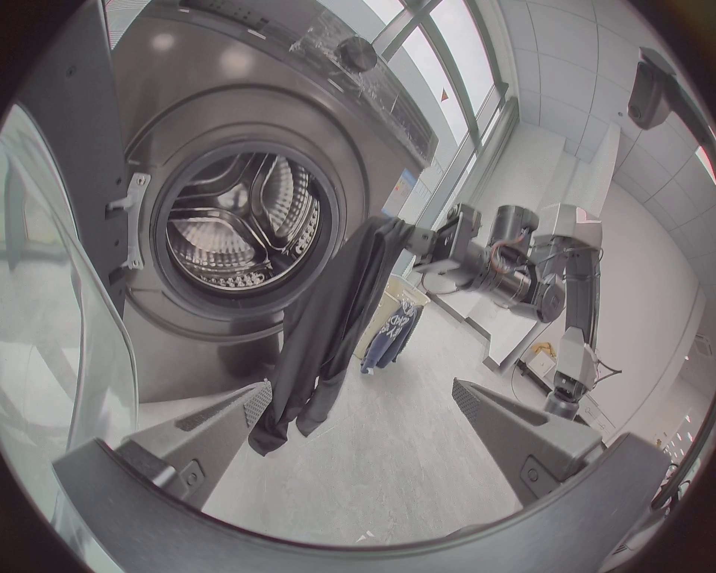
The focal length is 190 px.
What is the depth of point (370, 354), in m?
0.76
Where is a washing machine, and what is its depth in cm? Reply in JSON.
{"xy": [269, 132], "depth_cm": 20.1}
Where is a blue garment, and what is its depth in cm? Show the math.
Position in the image: (389, 341)
Edge pixels: (367, 373), (414, 305)
Size in pixels = √((414 − 367)² + (373 − 305)²) = 83 px
True size ≈ 34.0 cm
Distance = focal length × true size / size in pixels = 190 × 34.0 / 83 = 77.8 cm
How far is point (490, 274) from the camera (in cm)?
19.3
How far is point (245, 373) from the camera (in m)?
0.45
